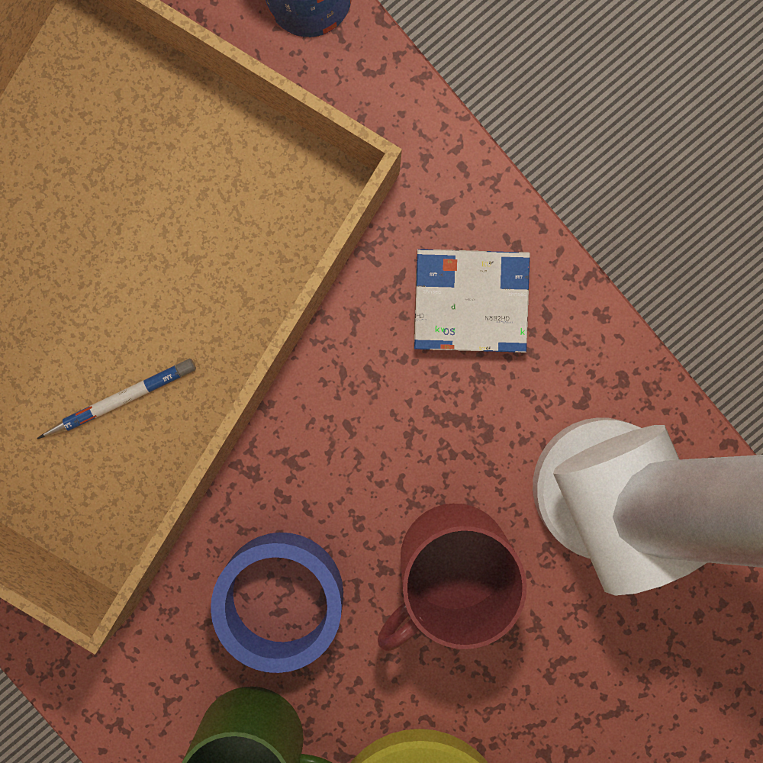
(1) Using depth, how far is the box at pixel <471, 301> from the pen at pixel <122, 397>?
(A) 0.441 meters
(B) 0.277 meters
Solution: (B)
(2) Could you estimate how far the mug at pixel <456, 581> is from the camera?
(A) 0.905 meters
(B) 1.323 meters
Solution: (A)
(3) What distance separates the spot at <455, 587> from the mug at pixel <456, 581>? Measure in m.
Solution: 0.005 meters
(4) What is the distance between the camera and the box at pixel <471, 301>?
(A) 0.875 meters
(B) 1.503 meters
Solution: (A)
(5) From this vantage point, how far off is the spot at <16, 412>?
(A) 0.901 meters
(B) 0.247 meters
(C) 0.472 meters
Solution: (A)
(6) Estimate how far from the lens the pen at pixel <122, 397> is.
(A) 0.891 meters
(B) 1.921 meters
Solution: (A)
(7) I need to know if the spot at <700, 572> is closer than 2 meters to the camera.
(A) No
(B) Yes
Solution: (B)
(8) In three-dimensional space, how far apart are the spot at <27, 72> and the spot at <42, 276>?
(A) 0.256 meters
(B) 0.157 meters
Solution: (B)
